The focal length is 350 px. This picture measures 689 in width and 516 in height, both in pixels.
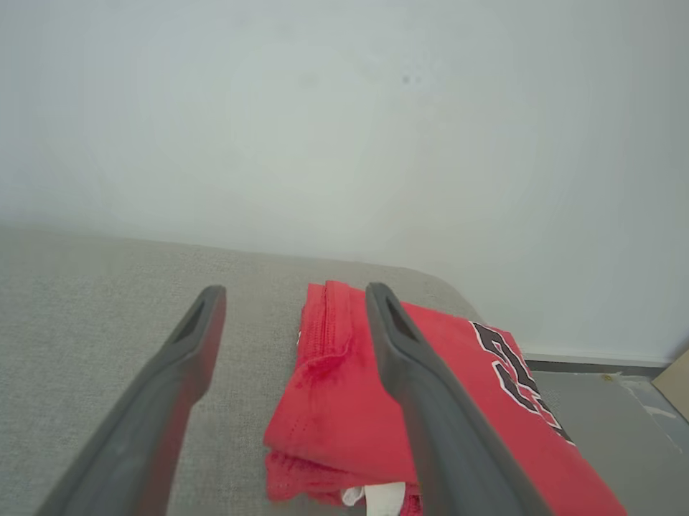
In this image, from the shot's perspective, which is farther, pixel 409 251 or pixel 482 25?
pixel 409 251

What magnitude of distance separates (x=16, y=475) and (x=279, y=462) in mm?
144

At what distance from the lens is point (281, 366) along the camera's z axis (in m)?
0.28

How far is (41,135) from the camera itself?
0.44 m

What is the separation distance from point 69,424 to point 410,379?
22.6 cm

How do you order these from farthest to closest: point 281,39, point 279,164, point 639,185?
point 639,185
point 279,164
point 281,39

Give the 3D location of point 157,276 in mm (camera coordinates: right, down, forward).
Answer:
(-183, 18, 330)

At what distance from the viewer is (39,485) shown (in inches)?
6.32

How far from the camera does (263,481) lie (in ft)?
0.66

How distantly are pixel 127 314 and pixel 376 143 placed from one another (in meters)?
0.39

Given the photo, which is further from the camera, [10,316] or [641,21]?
[641,21]

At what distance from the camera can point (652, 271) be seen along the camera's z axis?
28.84 inches

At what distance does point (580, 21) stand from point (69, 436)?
0.67 m

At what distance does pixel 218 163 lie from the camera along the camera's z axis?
0.50m

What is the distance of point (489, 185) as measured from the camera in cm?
57.6

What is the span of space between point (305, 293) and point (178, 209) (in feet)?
0.92

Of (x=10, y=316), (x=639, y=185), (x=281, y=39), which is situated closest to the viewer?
(x=10, y=316)

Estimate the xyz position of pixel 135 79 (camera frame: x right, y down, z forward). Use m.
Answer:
(-0.260, -0.223, 0.429)

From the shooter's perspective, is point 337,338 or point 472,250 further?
point 472,250

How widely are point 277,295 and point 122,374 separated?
0.16 metres

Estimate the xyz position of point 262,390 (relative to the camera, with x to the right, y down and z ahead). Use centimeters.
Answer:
(-6.1, 9.9, 25.3)

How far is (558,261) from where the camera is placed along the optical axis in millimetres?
679

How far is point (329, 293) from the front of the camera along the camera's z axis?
0.933 ft
